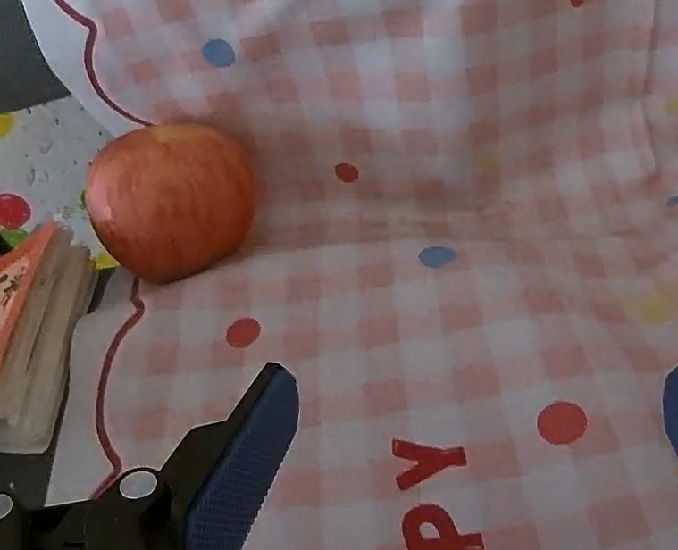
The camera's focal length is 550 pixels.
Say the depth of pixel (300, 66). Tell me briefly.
The z-distance from the camera to pixel (300, 66) is 8.7 inches.
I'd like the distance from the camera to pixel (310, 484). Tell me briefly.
Pixel (310, 484) sits 6.5 inches from the camera.
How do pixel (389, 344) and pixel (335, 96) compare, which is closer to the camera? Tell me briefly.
Of pixel (389, 344) and pixel (335, 96), the shallower in depth is pixel (389, 344).
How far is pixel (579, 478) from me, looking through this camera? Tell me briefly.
Measured from the camera, pixel (579, 478) is 5.5 inches away.
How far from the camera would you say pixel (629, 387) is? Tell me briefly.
Relative to the camera, pixel (629, 387) sits at a depth of 6.2 inches.
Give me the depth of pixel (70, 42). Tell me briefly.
Relative to the camera, pixel (70, 42) sits at a depth of 8.3 inches.
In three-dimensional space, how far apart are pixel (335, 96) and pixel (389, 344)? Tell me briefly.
distance from pixel (335, 96) to pixel (389, 344) is roughly 4.3 inches
